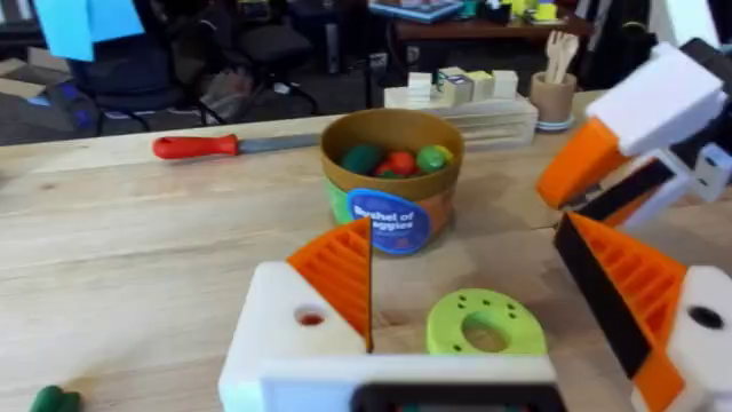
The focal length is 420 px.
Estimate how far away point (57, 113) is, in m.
2.544
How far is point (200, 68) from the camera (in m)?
2.057
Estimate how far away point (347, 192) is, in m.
0.365
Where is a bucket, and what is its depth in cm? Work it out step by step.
Location: (394, 220)
Opposite edges: (326, 181), (455, 181)
Apparent span = 455 - 326 = 129 px
True span: about 11.6 cm
Distance from the camera = focal length * true span / apparent span = 420 * 11.6 / 129 = 37.8 cm
